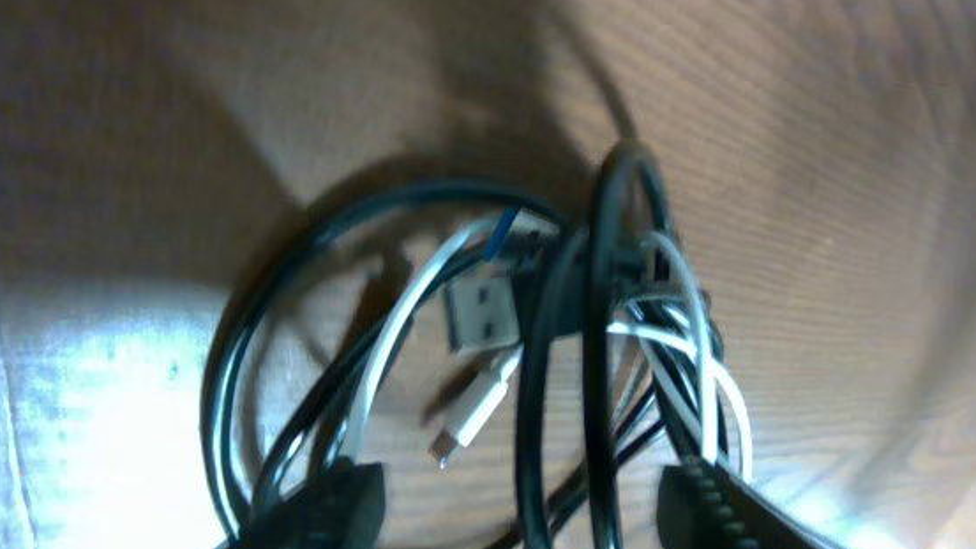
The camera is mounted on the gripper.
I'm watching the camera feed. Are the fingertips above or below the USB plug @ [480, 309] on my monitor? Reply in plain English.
The fingertips appear below the USB plug @ [480, 309] in the picture.
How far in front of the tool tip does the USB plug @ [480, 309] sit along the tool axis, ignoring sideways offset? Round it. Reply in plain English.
The approach depth from the fingertips to the USB plug @ [480, 309] is about 4 centimetres.
